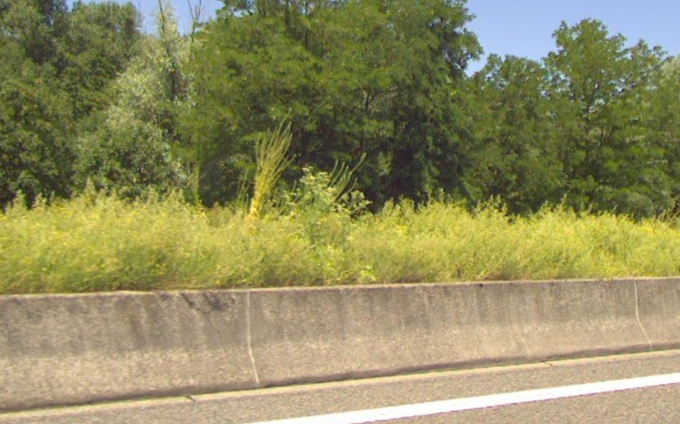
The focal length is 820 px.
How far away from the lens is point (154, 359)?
670cm

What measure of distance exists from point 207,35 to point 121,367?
34.6 m

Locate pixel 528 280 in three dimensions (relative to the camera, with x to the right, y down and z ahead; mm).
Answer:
(2066, 725, 9086)

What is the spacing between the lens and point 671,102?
45.0 m

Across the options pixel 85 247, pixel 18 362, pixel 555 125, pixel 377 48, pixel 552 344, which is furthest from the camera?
pixel 555 125

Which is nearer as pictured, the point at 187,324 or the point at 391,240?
the point at 187,324

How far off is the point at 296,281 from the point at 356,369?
3.15ft

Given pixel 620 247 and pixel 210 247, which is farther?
pixel 620 247

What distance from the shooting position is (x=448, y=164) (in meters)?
40.6

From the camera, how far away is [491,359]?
8.47m

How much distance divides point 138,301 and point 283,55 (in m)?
26.7

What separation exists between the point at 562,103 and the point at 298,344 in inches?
1483

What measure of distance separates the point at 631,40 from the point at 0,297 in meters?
44.8

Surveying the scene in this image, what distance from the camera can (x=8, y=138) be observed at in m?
49.7

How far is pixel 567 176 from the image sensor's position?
43.8m

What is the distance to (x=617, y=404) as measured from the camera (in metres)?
6.50

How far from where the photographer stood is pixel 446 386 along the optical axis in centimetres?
688

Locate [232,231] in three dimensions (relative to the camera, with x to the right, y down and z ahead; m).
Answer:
(-1.02, 0.17, 7.73)

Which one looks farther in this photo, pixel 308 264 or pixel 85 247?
pixel 308 264

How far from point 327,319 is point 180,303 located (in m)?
1.45

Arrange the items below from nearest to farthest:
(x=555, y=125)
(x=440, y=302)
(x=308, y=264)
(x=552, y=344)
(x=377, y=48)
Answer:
(x=308, y=264) → (x=440, y=302) → (x=552, y=344) → (x=377, y=48) → (x=555, y=125)

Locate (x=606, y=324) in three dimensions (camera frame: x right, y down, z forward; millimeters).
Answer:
(3072, 1252, 9593)

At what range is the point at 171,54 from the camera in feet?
136
